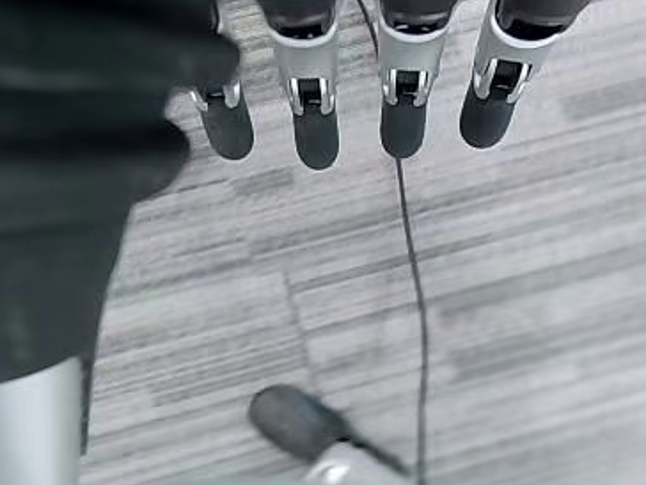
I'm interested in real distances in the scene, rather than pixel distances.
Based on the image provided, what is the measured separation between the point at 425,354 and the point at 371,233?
14.3 centimetres

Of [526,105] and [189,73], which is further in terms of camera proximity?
[526,105]

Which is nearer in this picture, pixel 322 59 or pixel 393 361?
pixel 322 59

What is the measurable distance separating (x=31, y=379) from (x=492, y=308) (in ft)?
1.948

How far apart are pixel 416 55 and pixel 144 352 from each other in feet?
1.709

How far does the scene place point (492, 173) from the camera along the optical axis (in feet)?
2.077

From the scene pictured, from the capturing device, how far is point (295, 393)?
1.938 feet

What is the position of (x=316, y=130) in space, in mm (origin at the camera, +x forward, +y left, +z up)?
(181, 2, 35)

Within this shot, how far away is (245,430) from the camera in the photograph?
0.593 metres

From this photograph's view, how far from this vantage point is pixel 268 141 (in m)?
0.627

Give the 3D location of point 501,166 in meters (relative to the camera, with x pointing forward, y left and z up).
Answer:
(0.635, -0.194, 0.082)

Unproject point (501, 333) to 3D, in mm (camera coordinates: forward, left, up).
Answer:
(616, -192, -99)

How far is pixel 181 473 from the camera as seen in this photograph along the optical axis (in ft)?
1.919

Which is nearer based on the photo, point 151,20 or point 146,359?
point 151,20

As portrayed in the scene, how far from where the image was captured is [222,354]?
600 millimetres

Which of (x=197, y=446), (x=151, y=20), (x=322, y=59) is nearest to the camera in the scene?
(x=151, y=20)

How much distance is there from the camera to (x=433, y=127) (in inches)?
24.97

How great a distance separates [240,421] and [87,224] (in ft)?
1.868

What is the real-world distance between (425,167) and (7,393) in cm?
58.9

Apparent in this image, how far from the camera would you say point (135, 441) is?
1.927ft

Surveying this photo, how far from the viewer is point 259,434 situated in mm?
593

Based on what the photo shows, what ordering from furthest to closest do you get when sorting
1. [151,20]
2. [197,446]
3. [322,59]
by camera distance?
[197,446] > [322,59] > [151,20]

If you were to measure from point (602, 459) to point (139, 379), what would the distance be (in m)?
0.510
